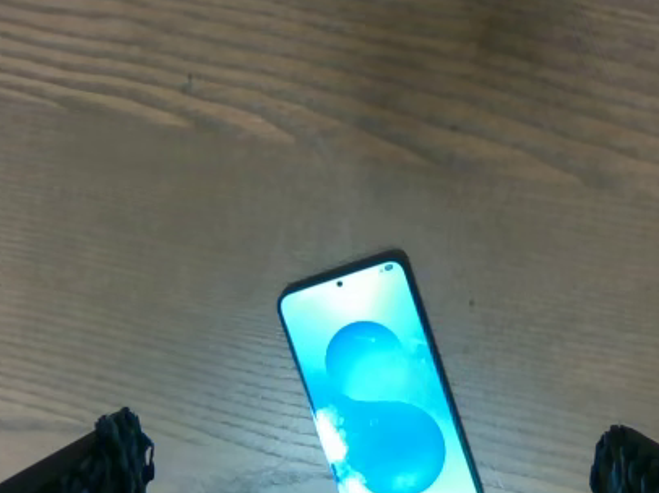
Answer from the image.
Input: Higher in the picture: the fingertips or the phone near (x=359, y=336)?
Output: the phone near (x=359, y=336)
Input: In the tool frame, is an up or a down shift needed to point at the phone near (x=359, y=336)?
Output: down
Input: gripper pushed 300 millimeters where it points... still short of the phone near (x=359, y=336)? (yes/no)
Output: no
